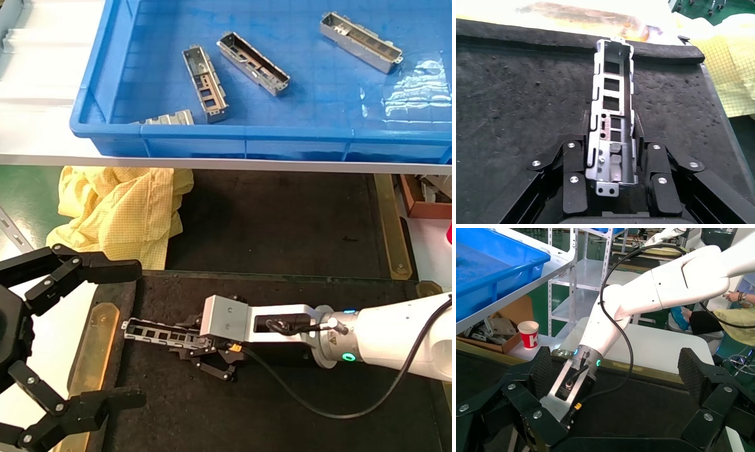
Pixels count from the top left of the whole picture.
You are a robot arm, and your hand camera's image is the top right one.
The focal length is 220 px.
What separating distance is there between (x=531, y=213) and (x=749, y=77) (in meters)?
0.334

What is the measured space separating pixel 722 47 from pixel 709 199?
0.954 ft

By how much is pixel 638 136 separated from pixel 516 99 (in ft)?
0.326

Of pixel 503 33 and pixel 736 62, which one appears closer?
pixel 503 33

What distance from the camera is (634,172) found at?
0.131m

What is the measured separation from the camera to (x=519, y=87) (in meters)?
0.173

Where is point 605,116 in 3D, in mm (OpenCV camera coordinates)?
(0, 3, 146)

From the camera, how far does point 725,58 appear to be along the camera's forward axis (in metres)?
0.313

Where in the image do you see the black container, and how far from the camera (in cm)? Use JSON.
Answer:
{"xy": [491, 95], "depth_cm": 16.3}

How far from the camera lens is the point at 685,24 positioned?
15.77 inches

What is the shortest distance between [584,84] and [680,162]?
115 millimetres

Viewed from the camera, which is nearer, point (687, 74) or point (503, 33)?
point (503, 33)

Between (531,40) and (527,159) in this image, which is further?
(531,40)

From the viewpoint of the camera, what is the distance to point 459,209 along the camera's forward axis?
119 millimetres

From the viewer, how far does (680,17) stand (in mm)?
427

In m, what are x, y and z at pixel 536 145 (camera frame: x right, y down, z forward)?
(-0.049, 0.024, 0.151)

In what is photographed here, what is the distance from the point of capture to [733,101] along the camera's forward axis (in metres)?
0.317

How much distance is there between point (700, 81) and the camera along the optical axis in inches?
9.40
